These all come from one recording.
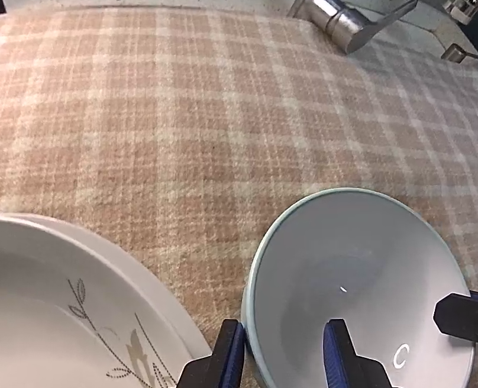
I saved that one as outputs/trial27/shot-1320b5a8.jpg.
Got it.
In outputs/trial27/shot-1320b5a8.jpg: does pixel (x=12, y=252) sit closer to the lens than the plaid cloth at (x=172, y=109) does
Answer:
Yes.
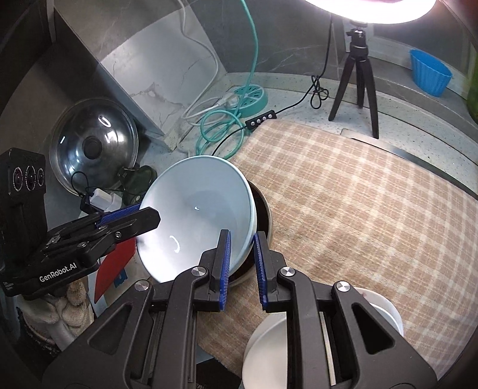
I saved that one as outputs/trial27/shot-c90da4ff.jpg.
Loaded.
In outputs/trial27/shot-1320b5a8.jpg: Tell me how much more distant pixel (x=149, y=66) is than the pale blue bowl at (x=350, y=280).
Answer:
100 millimetres.
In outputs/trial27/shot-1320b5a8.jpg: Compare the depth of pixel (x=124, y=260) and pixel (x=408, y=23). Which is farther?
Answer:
Pixel (x=408, y=23).
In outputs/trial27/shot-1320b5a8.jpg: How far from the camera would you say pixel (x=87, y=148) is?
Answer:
210 millimetres.
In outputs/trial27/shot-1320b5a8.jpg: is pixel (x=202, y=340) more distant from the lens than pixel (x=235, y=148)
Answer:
No.
